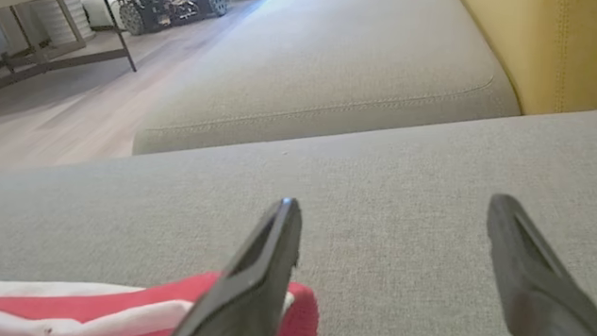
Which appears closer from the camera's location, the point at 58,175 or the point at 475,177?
the point at 475,177

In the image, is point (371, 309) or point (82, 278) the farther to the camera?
point (82, 278)

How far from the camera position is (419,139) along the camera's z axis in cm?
39.8

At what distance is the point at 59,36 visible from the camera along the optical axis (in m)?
3.281

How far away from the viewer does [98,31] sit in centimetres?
371.3

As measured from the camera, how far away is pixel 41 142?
181.0cm

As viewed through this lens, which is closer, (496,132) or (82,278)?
(82,278)

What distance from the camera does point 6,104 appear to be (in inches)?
94.39

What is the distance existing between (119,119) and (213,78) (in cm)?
123.4

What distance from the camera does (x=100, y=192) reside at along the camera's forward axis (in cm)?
44.4

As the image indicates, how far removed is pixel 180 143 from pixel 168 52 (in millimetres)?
2179

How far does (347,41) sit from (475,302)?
611mm

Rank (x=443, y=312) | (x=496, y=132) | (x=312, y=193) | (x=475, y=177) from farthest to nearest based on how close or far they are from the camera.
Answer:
(x=496, y=132) → (x=312, y=193) → (x=475, y=177) → (x=443, y=312)

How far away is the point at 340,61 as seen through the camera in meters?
0.693

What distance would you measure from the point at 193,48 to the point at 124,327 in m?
2.612

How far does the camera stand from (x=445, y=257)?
0.825 ft

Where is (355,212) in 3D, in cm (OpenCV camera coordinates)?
(3.8, 3.0, 30.9)

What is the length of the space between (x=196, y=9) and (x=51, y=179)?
311.7 centimetres

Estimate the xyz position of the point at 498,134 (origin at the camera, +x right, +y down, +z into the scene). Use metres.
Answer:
(0.169, -0.029, 0.373)

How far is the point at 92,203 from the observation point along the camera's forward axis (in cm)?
42.3

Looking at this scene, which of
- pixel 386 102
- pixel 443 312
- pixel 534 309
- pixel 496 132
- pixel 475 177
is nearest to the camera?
pixel 534 309

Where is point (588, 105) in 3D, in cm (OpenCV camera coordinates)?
(34.4, -7.6, 50.3)

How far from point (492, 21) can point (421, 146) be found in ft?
1.629
